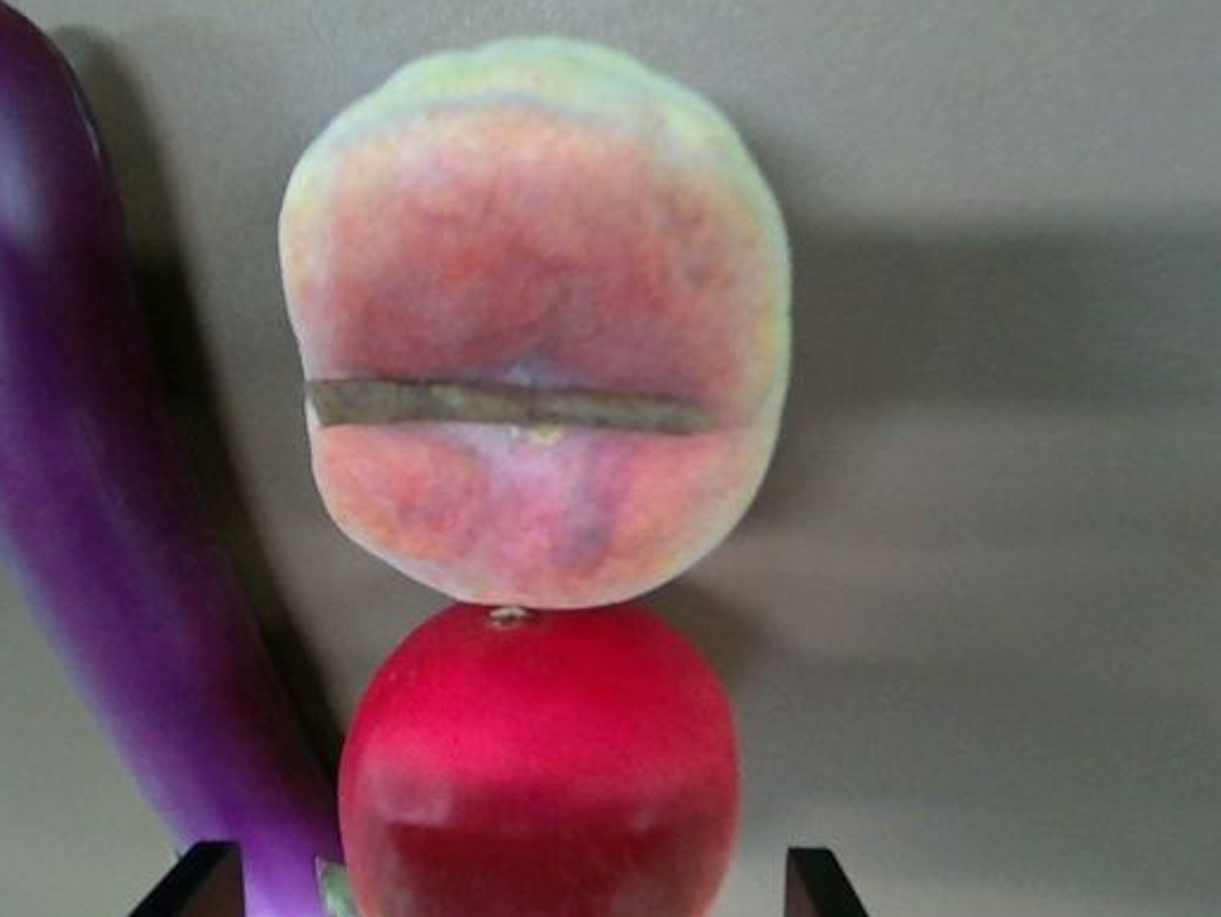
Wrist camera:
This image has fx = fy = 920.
[request] Seen from the camera, which is farther off, the red pomegranate or the peach?
[reply] red pomegranate
[request] Planning a pinch grasp on the peach: how wide is it (millimeters)? Just the number.
[reply] 65
[request] camera to the purple eggplant distance pls
[millimeters] Just the number.
[reply] 172
